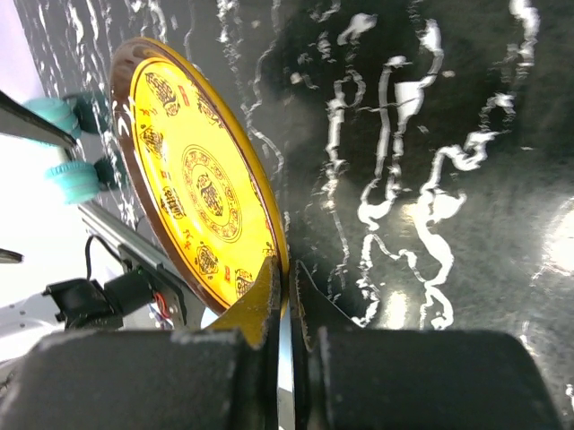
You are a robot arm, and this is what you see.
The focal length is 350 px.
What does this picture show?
A gripper is at the edge of a decorated yellow plate above a black surface with white marble-like veins, with some teal round objects off to the side.
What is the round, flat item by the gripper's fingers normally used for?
Serving or holding food.
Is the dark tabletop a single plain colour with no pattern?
No, it isn't.
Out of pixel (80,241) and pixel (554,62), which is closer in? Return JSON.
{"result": "pixel (554,62)"}
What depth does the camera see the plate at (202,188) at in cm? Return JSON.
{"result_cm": 19.0}
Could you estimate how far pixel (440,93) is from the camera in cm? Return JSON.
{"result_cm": 17.4}
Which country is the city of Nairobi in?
Nairobi is in Kenya.
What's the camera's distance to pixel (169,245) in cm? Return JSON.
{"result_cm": 23.6}
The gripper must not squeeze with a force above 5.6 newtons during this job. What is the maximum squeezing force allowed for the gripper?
The maximum squeezing force allowed is 5.6 newtons.
